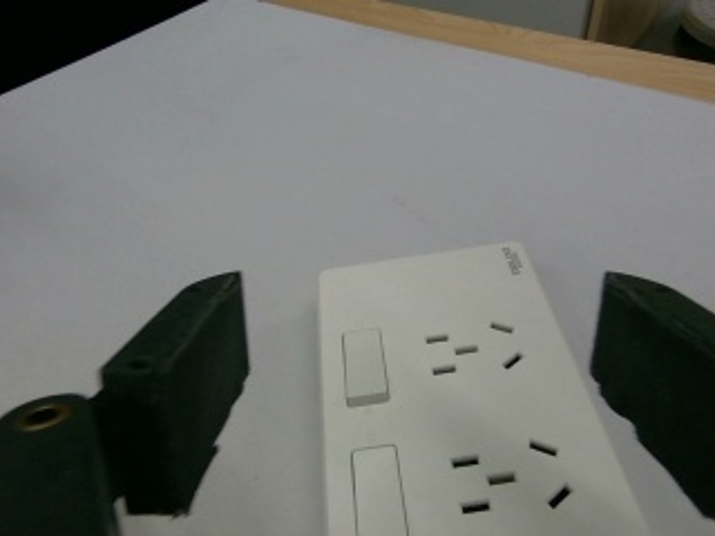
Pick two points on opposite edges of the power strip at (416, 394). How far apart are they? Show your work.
Actual size ~ 8.4 cm
Opposite edges: (322, 397), (583, 389)
Size in the image = sqrt((583 - 322)**2 + (397 - 389)**2) = 261 px
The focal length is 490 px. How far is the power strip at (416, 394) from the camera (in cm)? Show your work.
Depth = focal length * actual size / size in the image = 490 * 8.4 / 261 = 15.8 cm
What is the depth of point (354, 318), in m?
0.18
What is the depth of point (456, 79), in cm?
34.5
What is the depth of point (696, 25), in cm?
146.9
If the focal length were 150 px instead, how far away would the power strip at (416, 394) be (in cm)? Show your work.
Depth = focal length * actual size / size in the image = 150 * 8.4 / 261 = 4.8 cm
